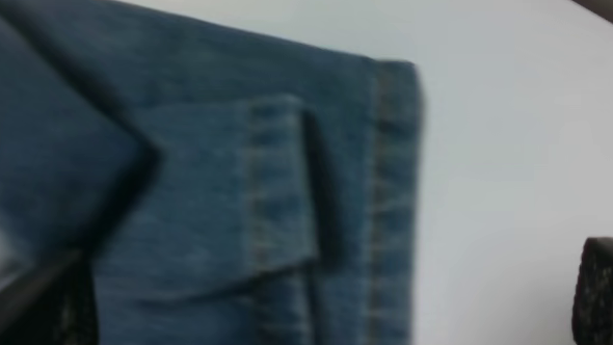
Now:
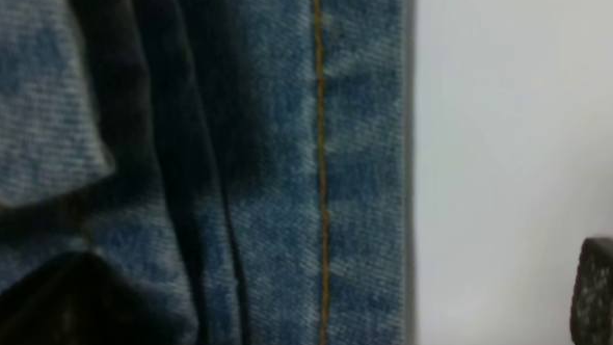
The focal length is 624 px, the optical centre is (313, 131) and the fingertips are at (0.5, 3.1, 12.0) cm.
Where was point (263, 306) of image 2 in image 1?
[334, 338]
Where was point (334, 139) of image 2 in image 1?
[381, 244]
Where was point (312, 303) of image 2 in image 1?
[362, 333]
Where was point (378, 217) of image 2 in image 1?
[400, 286]
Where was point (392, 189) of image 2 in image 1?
[407, 272]
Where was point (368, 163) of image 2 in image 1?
[396, 257]
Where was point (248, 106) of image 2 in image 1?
[337, 228]
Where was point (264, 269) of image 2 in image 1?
[336, 315]
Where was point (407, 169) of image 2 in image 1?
[415, 261]
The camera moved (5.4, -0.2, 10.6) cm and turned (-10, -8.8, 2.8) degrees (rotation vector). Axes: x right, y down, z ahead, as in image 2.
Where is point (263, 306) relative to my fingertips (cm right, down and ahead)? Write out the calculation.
Same point in image 1: (334, 338)
Lens distortion: small
With the camera's turn undone = (334, 338) rotated by (10, 8.8, -2.8) degrees = (436, 221)
Disparity in x = 436 − 263 = 173 px
Pixels from centre = 436 − 313 = 123 px
Depth = (focal length × move right − pixels from centre × move ahead) ÷ disparity = (624 × 5.4 − 123 × 10.6) ÷ 173 = (3369.6 − 1303.8) ÷ 173 = 2065.8 ÷ 173 = 11.9 cm
Right of the camera = (x − centre x) × depth ÷ focal length = (263 − 313) × 11.9 ÷ 624 = -1.0 cm
Down from the camera = (y − centre y) × depth ÷ focal length = (306 − 131) × 11.9 ÷ 624 = 3.3 cm
Offset = (right, down, depth) − fingertips = (-1.0, 3.3, 11.9) − (0.5, 3.1, 12.0) = (-1.5, 0.2, -0.1) cm
Between the fingers? yes
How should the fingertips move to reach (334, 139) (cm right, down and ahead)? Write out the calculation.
Same point in image 1: (381, 244)
Lens distortion: small
With the camera's turn undone = (381, 244) rotated by (10, 8.8, -2.8) degrees = (482, 130)
Disparity in x = 482 − 334 = 148 px
Pixels from centre = 482 − 313 = 169 px
Depth = (focal length × move right − pixels from centre × move ahead) ÷ disparity = (624 × 5.4 − 169 × 10.6) ÷ 148 = (3369.6 − 1791.4) ÷ 148 = 1578.2 ÷ 148 = 10.7 cm
Right of the camera = (x − centre x) × depth ÷ focal length = (334 − 313) × 10.7 ÷ 624 = 0.4 cm
Down from the camera = (y − centre y) × depth ÷ focal length = (139 − 131) × 10.7 ÷ 624 = 0.1 cm
Offset = (right, down, depth) − fingertips = (0.4, 0.1, 10.7) − (0.5, 3.1, 12.0) = (-0.1, -3.0, -1.3) cm
Between the fingers? no
